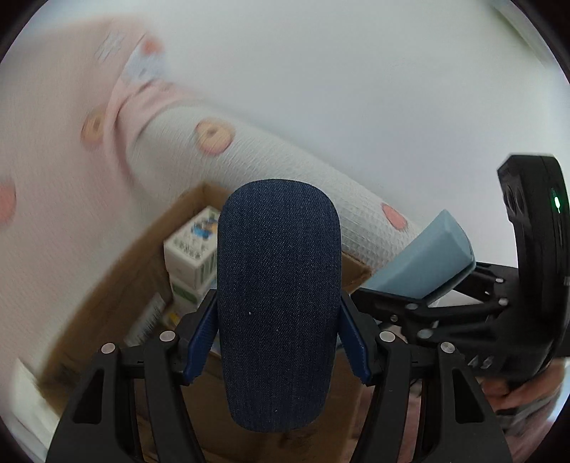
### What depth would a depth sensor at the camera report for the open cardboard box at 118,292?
152 mm.

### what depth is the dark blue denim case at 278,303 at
92 mm.

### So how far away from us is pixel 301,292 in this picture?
93 mm.

